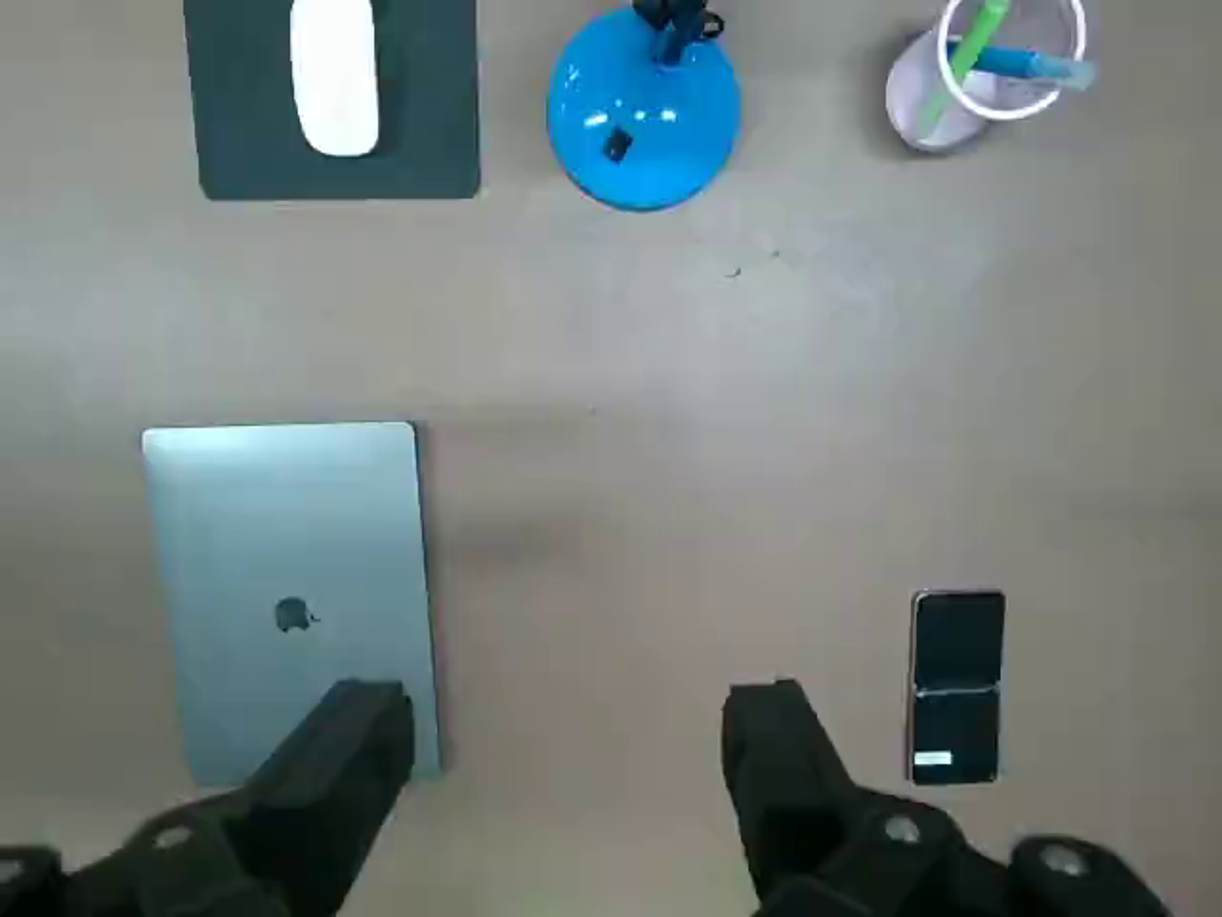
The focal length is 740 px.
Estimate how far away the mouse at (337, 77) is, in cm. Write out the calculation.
Actual size ≈ 5.9 cm
Endpoints: (292, 80), (378, 75)
Size in pixels = √((378 - 292)² + (80 - 75)²) = 86 px
Distance from the camera = focal length × actual size / size in pixels = 740 × 5.9 / 86 = 50.8 cm
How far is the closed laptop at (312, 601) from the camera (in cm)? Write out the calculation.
Actual size ≈ 21.7 cm
Endpoints: (168, 614), (431, 592)
Size in pixels = √((431 - 168)² + (614 - 592)²) = 264 px
Distance from the camera = focal length × actual size / size in pixels = 740 × 21.7 / 264 = 60.8 cm
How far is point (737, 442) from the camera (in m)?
0.578
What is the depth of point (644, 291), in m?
0.559
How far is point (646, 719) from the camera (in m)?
0.617
